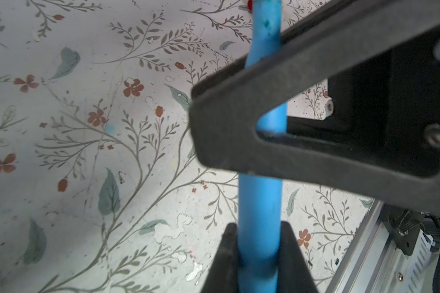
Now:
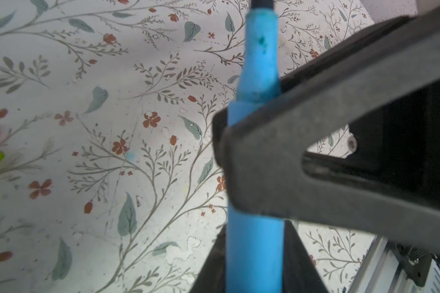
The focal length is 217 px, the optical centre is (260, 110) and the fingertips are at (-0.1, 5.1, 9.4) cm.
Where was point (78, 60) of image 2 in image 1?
[39, 15]
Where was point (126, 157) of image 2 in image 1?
[105, 130]
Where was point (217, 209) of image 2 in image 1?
[209, 185]
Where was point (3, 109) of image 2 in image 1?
out of view
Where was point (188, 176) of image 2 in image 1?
[176, 150]
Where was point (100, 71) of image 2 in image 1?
[69, 29]
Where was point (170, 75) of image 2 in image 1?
[154, 37]
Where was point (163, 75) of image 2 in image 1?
[145, 37]
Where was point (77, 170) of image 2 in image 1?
[47, 144]
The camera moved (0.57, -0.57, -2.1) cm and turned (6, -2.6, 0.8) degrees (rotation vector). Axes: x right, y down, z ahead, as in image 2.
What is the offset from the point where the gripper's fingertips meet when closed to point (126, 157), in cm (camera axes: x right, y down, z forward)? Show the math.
Match in image 1: (105, 130)
Lens distortion: small
Corrected for the turn = (105, 130) rotated by (-6, 2.6, -0.8) degrees = (118, 154)
Parallax in x = 118 − 126 = -8 px, too small to triangulate
Estimated depth ≈ 20.1 cm
Right of the camera ≈ -12.3 cm
Down from the camera ≈ 4.1 cm
From the fingertips = (right, down, depth) − fingertips = (-12.3, 4.1, 20.1) − (-0.1, 5.1, 9.4) = (-12.2, -1.0, 10.7) cm
Would closing now pinch that exact spot? no
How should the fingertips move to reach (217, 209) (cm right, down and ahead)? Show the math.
Match in image 1: (209, 185)
Lens distortion: small
Corrected for the turn = (209, 185) rotated by (-6, 2.6, -0.8) degrees = (219, 211)
Parallax in x = 219 − 217 = 2 px, too small to triangulate
Estimated depth ≈ 22.2 cm
Right of the camera ≈ -4.3 cm
Down from the camera ≈ 9.5 cm
From the fingertips = (right, down, depth) − fingertips = (-4.3, 9.5, 22.2) − (-0.1, 5.1, 9.4) = (-4.2, 4.4, 12.8) cm
Would closing now pinch that exact spot? no
